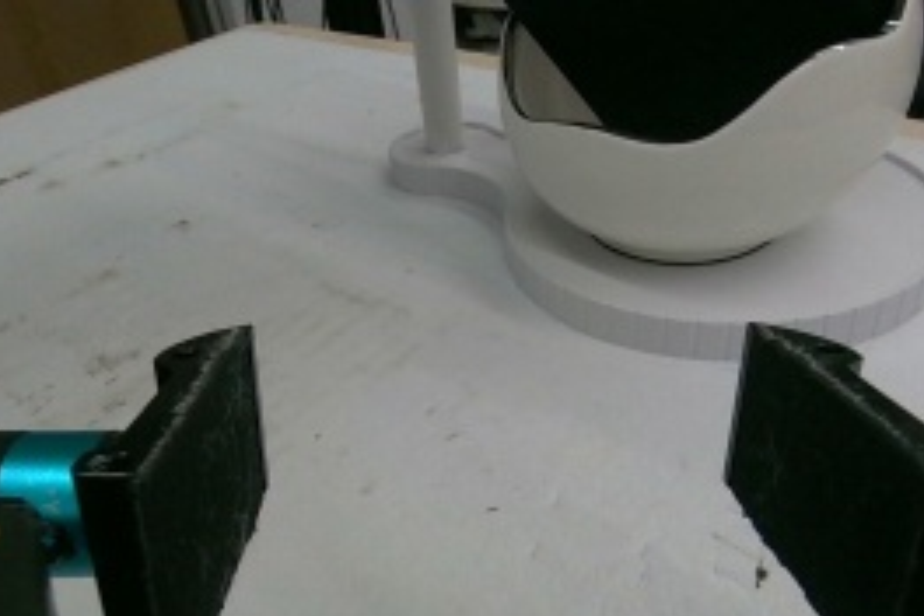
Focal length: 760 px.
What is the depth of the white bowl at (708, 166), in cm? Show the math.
Real span ≈ 11.8 cm
Edges: (509, 131), (894, 131)
Span in pixels = 894 - 509 = 385 px
Depth = focal length × real span / span in pixels = 760 × 11.8 / 385 = 23.3 cm
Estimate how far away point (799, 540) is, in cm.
9.6
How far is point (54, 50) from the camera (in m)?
1.71
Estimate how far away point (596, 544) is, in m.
0.20
